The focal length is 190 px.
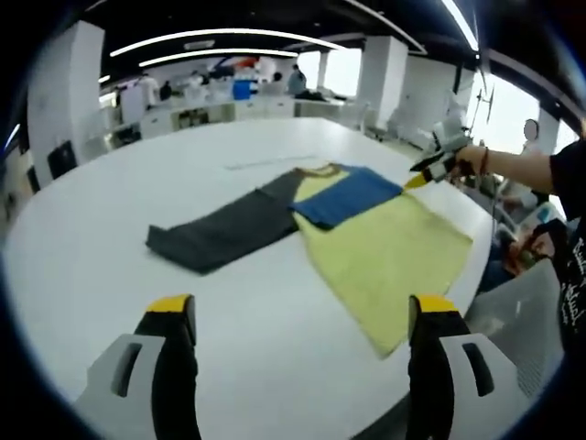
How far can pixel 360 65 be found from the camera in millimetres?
3629

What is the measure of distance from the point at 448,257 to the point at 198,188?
21.66 inches

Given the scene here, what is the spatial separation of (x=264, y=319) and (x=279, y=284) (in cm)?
5.3

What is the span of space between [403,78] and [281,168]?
488.3cm

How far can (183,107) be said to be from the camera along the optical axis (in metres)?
1.650

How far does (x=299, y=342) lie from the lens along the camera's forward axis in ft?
0.590

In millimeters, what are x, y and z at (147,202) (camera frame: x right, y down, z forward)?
(-342, -31, 337)

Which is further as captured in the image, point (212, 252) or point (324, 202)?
point (324, 202)

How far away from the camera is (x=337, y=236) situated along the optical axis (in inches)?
12.48

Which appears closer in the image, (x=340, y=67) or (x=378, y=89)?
(x=378, y=89)

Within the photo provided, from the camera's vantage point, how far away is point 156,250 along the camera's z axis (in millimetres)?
235

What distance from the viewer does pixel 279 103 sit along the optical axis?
7.234 ft

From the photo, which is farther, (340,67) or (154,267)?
(340,67)

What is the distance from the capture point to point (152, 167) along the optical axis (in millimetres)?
471

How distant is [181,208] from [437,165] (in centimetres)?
52.8

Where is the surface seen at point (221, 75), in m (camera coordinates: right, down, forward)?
(-2.374, -4.193, 4.351)

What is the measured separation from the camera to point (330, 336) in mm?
186
